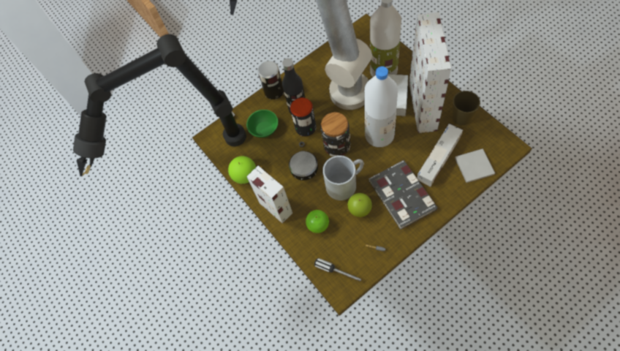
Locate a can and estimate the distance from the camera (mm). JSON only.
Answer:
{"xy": [303, 165], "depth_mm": 1513}

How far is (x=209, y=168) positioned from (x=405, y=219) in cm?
144.1

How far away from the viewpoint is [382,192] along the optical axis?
4.819 feet

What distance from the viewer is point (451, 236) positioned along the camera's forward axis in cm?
234.5

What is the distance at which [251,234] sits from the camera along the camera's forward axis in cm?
244.9

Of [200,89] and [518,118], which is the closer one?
[200,89]

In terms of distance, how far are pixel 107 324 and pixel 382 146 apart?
1.571m

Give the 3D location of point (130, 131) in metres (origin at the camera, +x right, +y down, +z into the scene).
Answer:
(-0.968, -0.235, 2.780)

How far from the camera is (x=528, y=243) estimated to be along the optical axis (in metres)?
2.294

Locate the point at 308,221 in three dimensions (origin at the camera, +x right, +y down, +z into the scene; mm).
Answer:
(-5, 126, 1419)

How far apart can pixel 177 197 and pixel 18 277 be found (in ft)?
2.737

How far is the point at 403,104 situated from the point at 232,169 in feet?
1.805

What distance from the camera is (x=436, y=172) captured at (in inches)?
57.34

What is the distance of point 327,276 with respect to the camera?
1.396 metres

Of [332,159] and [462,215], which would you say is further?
[462,215]

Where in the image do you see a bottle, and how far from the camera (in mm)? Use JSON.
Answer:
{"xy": [292, 83], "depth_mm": 1492}

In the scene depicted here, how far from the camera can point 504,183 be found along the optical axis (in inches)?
95.68

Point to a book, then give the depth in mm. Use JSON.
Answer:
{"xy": [402, 194], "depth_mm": 1460}

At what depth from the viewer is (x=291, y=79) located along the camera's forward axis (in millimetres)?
1482

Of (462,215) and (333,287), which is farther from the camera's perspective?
(462,215)
